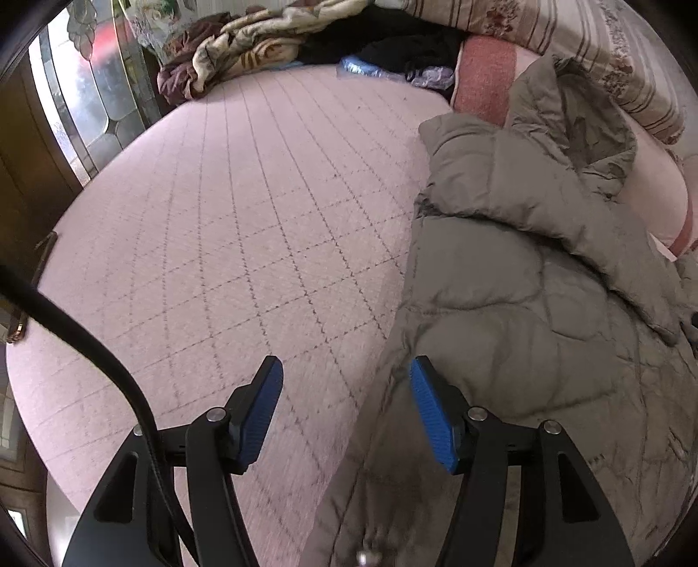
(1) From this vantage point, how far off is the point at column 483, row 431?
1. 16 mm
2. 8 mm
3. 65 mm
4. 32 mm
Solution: 3. 65 mm
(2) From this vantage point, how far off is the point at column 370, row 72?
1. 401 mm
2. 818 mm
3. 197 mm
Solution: 1. 401 mm
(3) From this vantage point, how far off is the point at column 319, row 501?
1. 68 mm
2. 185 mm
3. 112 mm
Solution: 3. 112 mm
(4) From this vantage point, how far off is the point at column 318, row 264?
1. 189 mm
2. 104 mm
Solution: 1. 189 mm
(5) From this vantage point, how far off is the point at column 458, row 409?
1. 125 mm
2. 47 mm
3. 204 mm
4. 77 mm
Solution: 4. 77 mm
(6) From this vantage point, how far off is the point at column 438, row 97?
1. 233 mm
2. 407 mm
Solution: 2. 407 mm
